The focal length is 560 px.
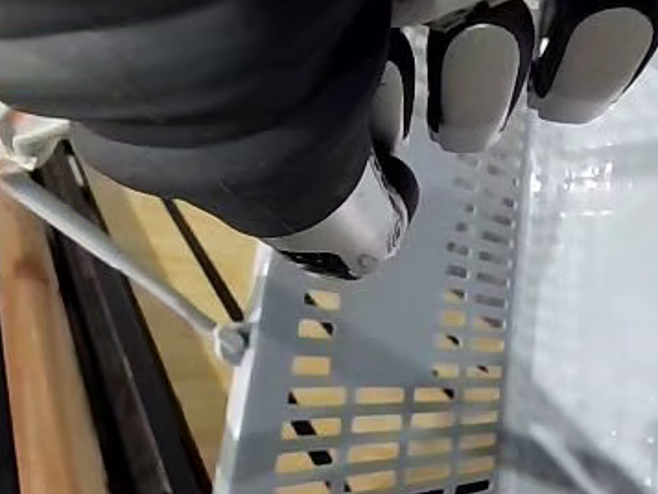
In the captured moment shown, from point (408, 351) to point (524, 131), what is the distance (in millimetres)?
158

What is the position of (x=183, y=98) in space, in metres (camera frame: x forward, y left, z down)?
(0.060, 0.015, -0.016)

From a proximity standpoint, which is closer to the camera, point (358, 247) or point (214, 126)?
point (214, 126)

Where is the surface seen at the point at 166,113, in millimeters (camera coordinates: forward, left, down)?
(62, 18, -15)

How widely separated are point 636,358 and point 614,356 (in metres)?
0.01

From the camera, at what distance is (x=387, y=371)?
284mm

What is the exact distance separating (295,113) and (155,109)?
1.6 centimetres

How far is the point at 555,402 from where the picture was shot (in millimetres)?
311

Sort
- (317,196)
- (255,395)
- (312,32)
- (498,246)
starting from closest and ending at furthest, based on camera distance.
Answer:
(312,32) → (317,196) → (255,395) → (498,246)

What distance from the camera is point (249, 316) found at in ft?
0.78

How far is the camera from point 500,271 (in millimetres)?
337

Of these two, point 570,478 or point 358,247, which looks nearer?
point 358,247

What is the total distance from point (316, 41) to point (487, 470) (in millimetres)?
317

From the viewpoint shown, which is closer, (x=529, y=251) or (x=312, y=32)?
(x=312, y=32)

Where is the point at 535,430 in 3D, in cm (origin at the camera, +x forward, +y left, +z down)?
(31.6, -11.8, 10.3)

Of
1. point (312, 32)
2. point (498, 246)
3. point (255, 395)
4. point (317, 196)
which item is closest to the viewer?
point (312, 32)

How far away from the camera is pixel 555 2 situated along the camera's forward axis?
92mm

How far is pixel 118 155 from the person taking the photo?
0.07 m

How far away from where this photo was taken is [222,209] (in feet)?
0.28

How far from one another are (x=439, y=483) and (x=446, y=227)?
0.451 ft

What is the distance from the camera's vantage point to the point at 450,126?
0.11 m

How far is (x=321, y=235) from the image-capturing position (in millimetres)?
100

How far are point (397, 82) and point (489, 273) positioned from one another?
24.9cm
